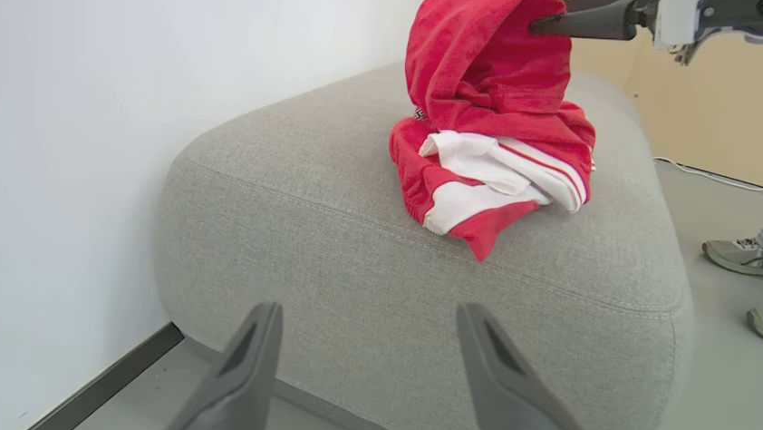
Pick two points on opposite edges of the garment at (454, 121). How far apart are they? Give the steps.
Actual size: about 14.8 cm
Edge pixels: (391, 137), (562, 95)
Size in pixels = sqrt((562 - 391)^2 + (137 - 95)^2) = 176 px
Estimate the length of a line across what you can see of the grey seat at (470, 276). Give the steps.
Actual size: about 51.1 cm
Edge pixels: (156, 258), (687, 290)
Size in pixels = sqrt((687 - 156)^2 + (290 - 258)^2) = 532 px
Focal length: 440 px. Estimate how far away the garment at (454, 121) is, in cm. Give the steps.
Depth = focal length * actual size / size in pixels = 440 * 14.8 / 176 = 37.0 cm
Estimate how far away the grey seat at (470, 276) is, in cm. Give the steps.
Depth = focal length * actual size / size in pixels = 440 * 51.1 / 532 = 42.3 cm
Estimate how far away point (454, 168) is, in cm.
35.0
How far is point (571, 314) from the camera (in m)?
0.34
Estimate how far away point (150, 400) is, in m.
0.55
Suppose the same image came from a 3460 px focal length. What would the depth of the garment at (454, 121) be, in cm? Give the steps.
Depth = focal length * actual size / size in pixels = 3460 * 14.8 / 176 = 291.0 cm
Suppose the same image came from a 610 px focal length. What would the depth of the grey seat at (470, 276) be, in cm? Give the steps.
Depth = focal length * actual size / size in pixels = 610 * 51.1 / 532 = 58.6 cm
